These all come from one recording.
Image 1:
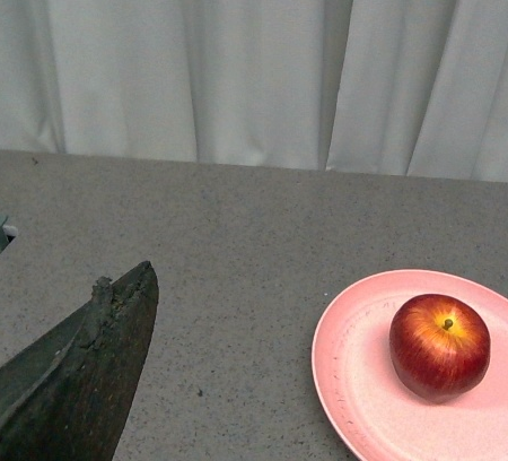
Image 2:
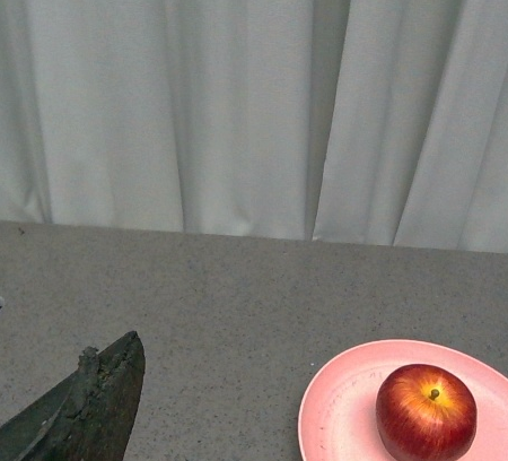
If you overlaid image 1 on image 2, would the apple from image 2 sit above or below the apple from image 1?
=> below
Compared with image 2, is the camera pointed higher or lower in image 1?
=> lower
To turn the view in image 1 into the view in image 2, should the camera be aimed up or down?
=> up
